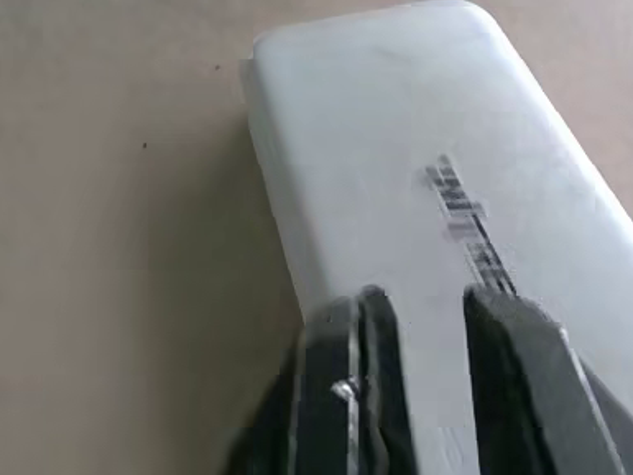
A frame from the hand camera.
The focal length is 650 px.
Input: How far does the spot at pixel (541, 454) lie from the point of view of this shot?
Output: 5.9 cm.
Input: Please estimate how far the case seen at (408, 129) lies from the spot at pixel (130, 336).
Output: 9.0 cm.
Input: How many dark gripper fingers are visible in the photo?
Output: Two dark gripper fingers are visible.
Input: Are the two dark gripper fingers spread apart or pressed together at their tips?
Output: Spread apart
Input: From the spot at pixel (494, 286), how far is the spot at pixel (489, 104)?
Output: 6.1 cm.
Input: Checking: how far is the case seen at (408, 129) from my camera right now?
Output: 16.5 cm.
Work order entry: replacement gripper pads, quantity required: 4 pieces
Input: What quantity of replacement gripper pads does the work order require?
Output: 4 pieces
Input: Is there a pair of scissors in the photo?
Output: No, there is not.
